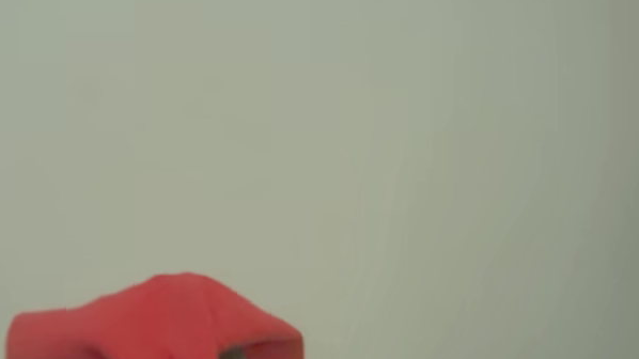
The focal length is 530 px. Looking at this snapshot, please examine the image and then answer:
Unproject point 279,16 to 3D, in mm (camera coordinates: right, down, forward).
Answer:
(-44, -165, 584)

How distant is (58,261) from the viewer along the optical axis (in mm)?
499

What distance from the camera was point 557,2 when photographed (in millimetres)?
693

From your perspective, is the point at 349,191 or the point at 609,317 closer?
the point at 349,191

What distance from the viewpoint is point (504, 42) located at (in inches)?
26.43

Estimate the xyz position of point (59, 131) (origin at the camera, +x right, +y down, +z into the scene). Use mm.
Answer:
(-257, -52, 505)

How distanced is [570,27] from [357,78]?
26.0cm

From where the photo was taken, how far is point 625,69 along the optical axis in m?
0.729

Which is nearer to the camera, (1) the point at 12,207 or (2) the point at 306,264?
(1) the point at 12,207

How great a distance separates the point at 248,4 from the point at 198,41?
2.49 inches

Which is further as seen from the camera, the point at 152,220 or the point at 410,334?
the point at 410,334

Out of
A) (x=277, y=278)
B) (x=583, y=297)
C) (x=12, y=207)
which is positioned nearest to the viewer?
(x=12, y=207)

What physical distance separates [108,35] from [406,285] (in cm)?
42.8

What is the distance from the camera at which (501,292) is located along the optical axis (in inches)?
27.12

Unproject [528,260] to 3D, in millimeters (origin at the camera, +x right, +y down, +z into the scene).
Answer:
(253, 102, 700)

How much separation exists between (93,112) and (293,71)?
213mm

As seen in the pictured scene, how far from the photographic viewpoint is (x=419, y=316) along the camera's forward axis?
2.129ft

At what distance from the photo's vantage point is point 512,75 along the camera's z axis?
0.676 metres

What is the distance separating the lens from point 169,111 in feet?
1.788

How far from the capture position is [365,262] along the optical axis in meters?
0.625

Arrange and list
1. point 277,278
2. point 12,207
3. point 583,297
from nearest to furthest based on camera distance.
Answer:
point 12,207 → point 277,278 → point 583,297

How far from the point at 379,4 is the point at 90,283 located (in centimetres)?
42.4

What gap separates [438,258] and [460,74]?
0.206 meters
